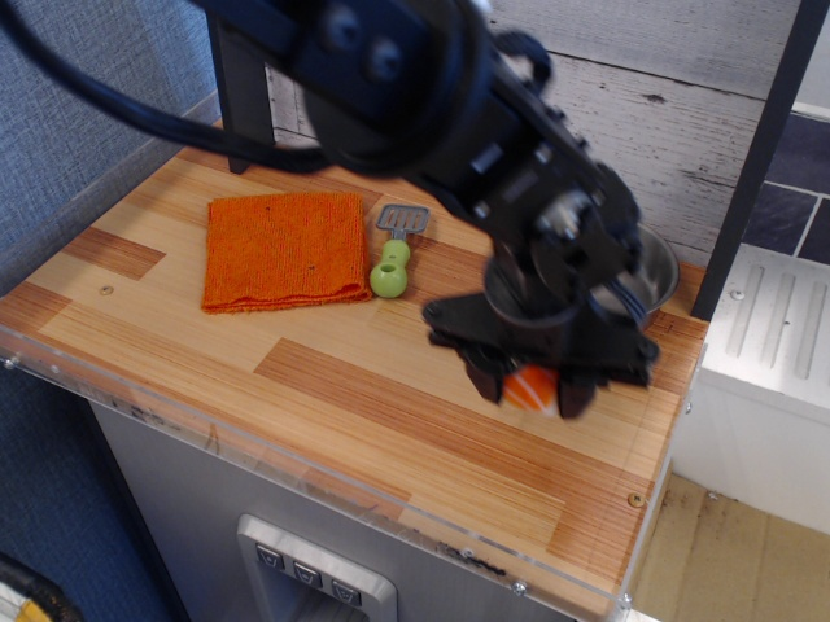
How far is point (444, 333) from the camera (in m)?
0.364
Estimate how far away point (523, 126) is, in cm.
20.7
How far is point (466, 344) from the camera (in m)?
0.356
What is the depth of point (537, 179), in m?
0.216
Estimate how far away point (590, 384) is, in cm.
34.1
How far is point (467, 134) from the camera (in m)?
0.196
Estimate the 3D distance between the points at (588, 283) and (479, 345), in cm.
9.0
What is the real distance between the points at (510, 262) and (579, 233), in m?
0.040
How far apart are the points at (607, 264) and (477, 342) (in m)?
0.097
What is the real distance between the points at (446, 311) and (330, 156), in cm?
17.3
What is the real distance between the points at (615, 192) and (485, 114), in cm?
9.5
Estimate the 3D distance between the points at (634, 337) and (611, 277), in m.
0.060
